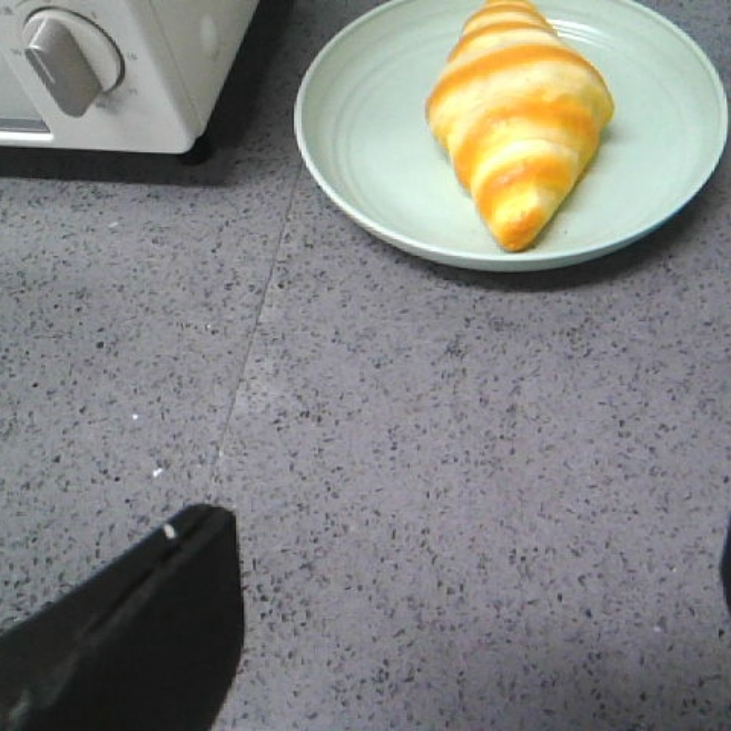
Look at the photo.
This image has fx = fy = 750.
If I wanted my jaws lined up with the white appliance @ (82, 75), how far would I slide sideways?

For the white appliance @ (82, 75): 0.152 metres left.

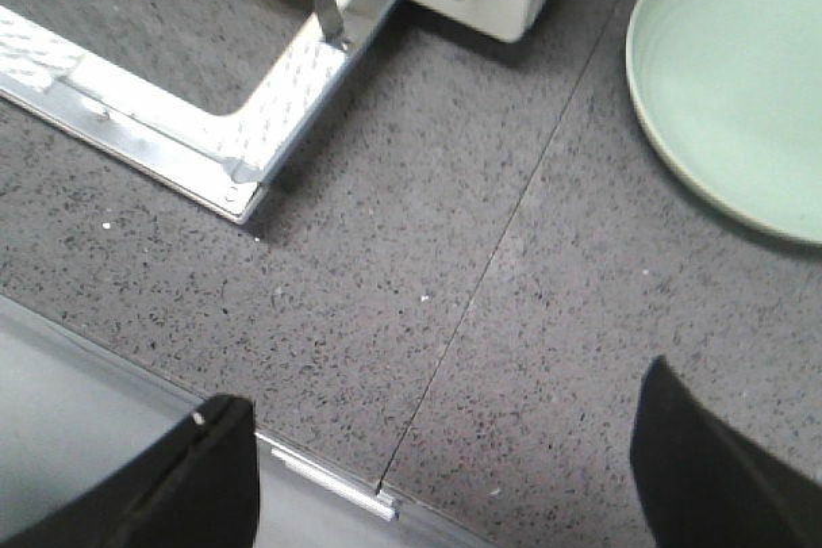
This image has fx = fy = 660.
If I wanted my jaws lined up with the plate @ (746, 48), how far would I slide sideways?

For the plate @ (746, 48): 0.182 metres right.

